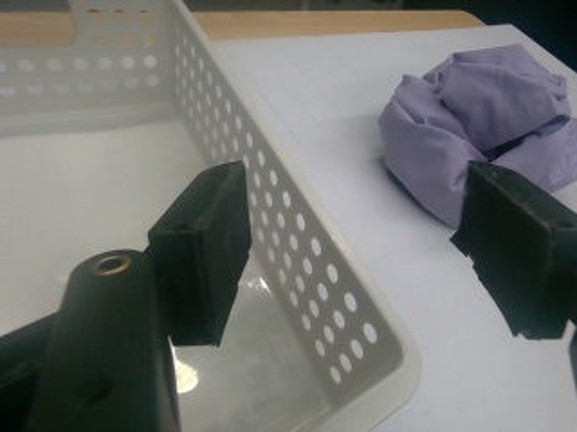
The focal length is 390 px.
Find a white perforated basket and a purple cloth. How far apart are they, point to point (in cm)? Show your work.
White perforated basket: at (94, 119), depth: about 28.7 cm
Purple cloth: at (485, 110), depth: about 27.8 cm
Gap in the image plane: about 28.5 cm
Depth gap = 28.7 - 27.8 = 0.9 cm
Total distance = sqrt(gap in the image plane^2 + depth gap^2) = sqrt(28.5^2 + 0.9^2) = 28.5 cm
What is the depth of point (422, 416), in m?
0.213
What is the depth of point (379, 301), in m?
0.151
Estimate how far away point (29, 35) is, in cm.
34.6
